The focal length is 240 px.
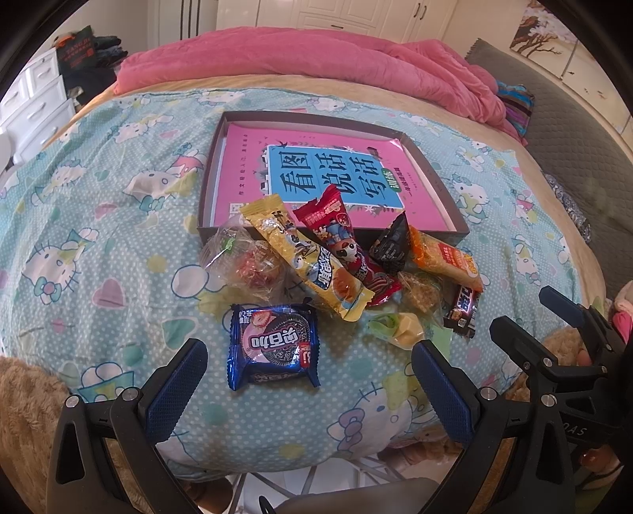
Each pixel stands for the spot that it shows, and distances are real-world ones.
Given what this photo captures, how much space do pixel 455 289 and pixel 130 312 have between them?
1.074ft

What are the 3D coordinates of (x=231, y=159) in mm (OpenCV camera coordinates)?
(-100, -140, 271)

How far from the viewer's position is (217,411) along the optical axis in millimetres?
154

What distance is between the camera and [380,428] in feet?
0.582

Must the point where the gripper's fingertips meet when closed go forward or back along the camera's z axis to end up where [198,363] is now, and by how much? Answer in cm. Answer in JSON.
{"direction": "back", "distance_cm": 3.1}

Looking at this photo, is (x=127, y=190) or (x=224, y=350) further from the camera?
(x=127, y=190)

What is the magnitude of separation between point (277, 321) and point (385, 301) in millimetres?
107

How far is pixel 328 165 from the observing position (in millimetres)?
300

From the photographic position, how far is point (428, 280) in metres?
0.207

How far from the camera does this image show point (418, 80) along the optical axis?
586 millimetres

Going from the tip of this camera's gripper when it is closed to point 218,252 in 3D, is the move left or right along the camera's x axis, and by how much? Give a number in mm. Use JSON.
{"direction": "left", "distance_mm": 65}

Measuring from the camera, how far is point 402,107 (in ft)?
1.675

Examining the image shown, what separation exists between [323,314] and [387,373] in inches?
3.08

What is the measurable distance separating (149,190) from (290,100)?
0.330 meters

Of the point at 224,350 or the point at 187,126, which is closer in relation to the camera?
the point at 224,350

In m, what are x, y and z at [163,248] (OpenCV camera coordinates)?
(-0.137, -0.021, 0.196)

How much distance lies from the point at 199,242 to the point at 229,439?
0.567 ft

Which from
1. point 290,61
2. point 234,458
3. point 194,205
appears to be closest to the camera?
point 234,458

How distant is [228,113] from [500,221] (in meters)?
0.487

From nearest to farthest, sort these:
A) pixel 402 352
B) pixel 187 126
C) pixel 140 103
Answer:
pixel 402 352 → pixel 187 126 → pixel 140 103

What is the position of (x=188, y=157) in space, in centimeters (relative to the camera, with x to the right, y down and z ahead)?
(-15.6, -14.5, 25.9)

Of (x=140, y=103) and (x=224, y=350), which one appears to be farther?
(x=140, y=103)

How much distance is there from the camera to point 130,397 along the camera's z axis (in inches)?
2.34

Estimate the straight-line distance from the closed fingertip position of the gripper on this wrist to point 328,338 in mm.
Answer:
72

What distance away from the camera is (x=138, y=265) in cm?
18.2

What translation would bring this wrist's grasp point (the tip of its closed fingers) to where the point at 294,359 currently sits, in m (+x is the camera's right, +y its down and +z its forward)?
(-0.012, 0.027, 0.034)

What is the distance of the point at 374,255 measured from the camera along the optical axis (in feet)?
0.635
